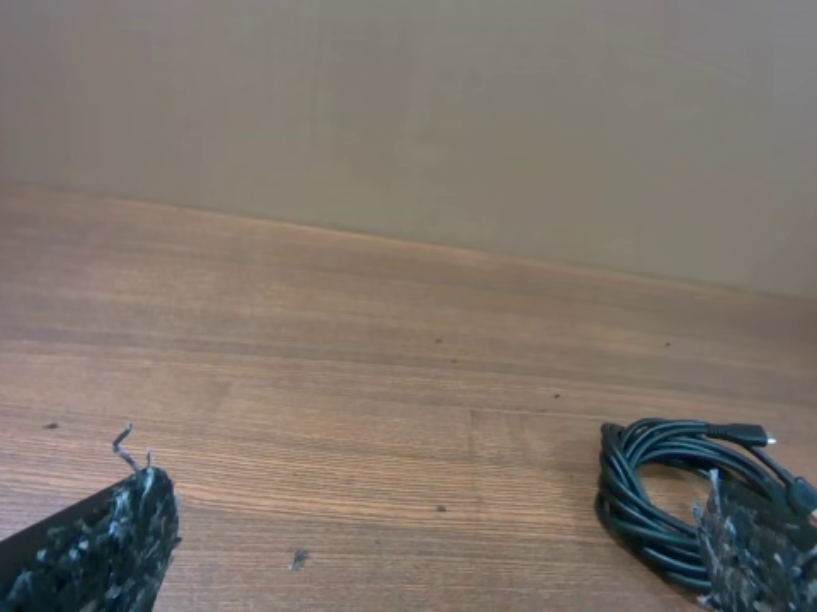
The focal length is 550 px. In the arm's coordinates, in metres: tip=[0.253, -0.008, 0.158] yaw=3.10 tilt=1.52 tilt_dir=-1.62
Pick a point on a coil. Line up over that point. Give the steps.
Coil: pixel (676, 493)
Spot straight below the gripper: below the image
Offset right in the image ≈ 0.181 m
Offset up in the image ≈ 0.185 m
Image right, in the arm's axes = (cos(yaw), sin(yaw)) = (cos(3.10), sin(3.10)) = (-0.999, 0.042)
Image up, in the arm's axes = (-sin(yaw), cos(yaw)) = (-0.042, -0.999)
Move = offset right × image right + offset up × image up = 0.181 × (-0.999, 0.042) + 0.185 × (-0.042, -0.999) = (-0.189, -0.177) m
New position = tip + move = (0.253, -0.008) + (-0.189, -0.177) = (0.064, -0.185) m
Length of the move = √((-0.189)² + (-0.177)²) = 0.259 m
Lined up to begin with (within 0.02 m)? 0.259 ≥ 0.02, so no
